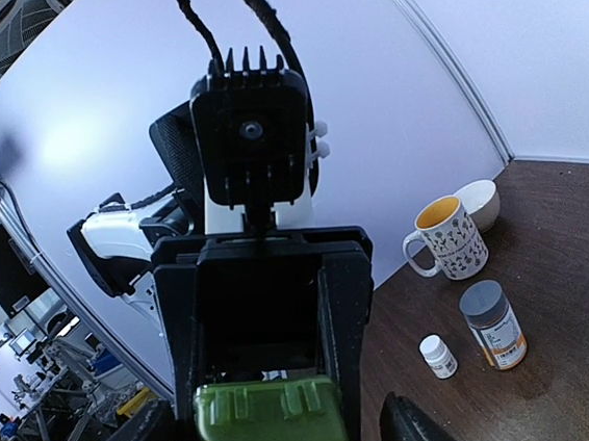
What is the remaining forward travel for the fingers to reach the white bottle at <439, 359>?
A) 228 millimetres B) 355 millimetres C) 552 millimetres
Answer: A
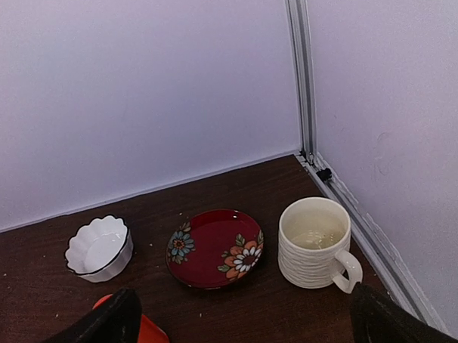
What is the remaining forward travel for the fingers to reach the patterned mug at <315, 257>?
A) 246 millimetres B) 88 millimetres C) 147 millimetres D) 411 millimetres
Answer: C
